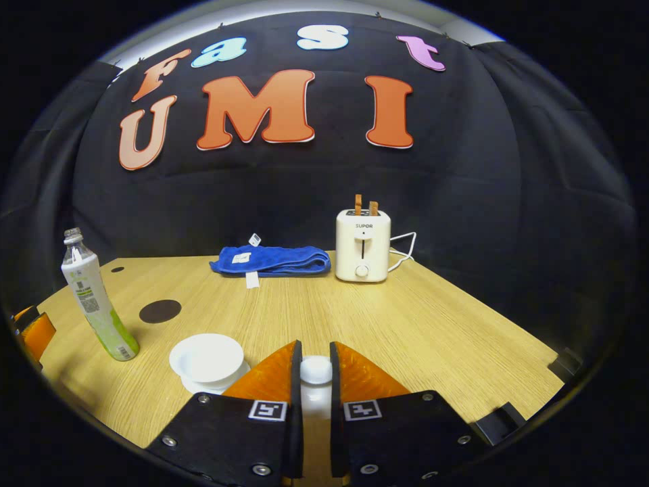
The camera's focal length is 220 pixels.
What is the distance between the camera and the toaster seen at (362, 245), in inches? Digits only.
19.0
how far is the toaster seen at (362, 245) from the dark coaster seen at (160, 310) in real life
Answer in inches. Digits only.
18.4
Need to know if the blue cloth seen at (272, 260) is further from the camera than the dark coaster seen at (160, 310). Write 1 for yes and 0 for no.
1
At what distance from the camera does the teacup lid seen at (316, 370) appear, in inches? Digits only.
4.2
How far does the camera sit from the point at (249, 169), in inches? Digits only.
24.4
